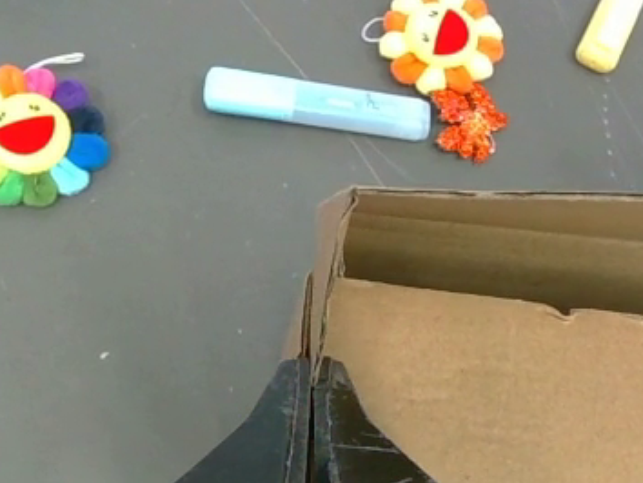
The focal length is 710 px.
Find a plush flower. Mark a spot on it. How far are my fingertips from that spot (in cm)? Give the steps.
Where the fingertips would meet: at (313, 379), depth ≈ 14.9 cm
Plush flower: at (31, 146), depth ≈ 33.8 cm
Ahead = object depth - fingertip depth = 33.8 - 14.9 = 18.9 cm
Right of the fingertips ≈ -13.3 cm
Down from the fingertips ≈ -8.7 cm
Straight-line distance = √(ahead² + right² + down²) = √(18.9² + (-13.3)² + (-8.7)²) = 24.7 cm
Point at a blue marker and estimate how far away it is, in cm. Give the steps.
Location: (233, 91)
Edges: (204, 87), (429, 120)
Span in pixels = √((429 - 204)² + (120 - 87)²) = 227 px
Physical span ≈ 11.8 cm
Depth = focal length × physical span / span in pixels = 710 × 11.8 / 227 = 36.9 cm
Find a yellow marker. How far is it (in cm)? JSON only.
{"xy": [609, 31], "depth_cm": 40.4}
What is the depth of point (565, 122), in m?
0.40
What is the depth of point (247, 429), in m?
0.10
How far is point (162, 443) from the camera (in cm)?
31.9
